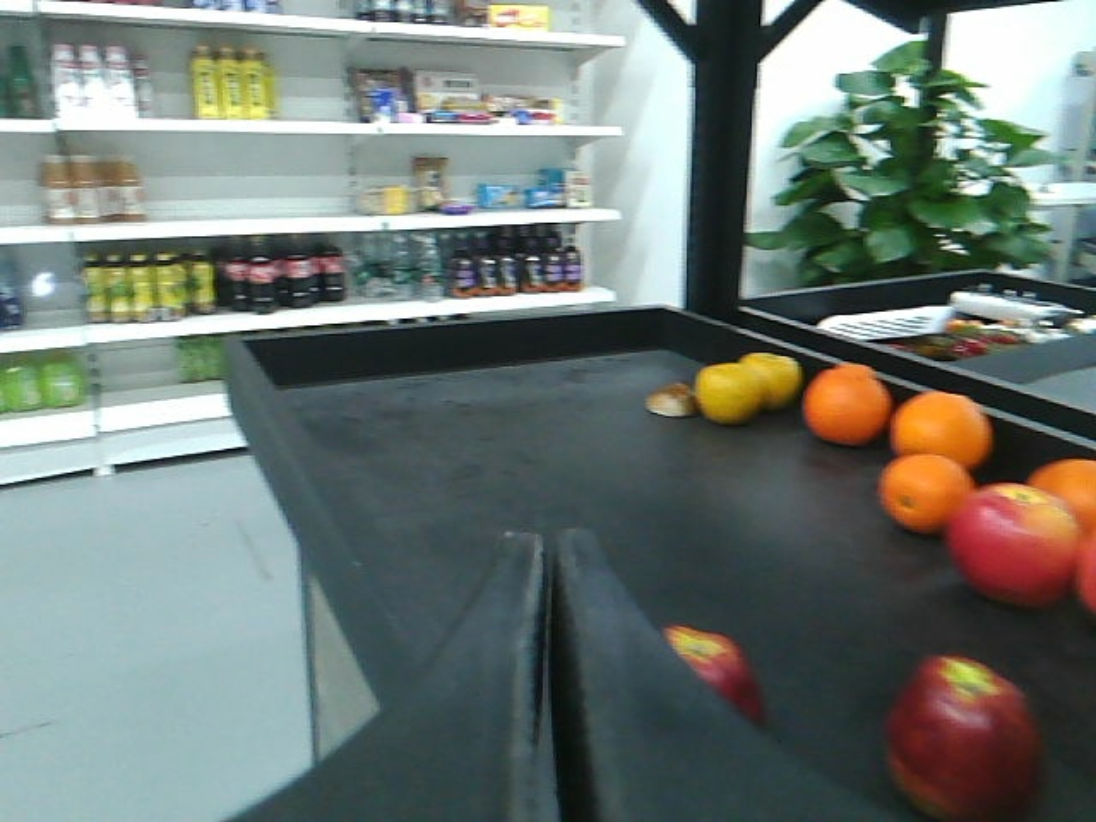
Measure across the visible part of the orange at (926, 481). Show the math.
Actual span ≈ 7.4 cm
Endpoints: (896, 521), (945, 457)
Span in the image = √((945 − 896)² + (521 − 457)²) = 81 px
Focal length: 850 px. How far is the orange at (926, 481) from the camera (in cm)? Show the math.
Distance = focal length × actual span ÷ span in the image = 850 × 7.4 ÷ 81 = 77.7 cm
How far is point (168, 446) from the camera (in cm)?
255.8
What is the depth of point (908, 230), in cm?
248.0
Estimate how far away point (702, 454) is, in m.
0.961
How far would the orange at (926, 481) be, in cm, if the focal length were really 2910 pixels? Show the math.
Distance = focal length × actual span ÷ span in the image = 2910 × 7.4 ÷ 81 = 265.9 cm
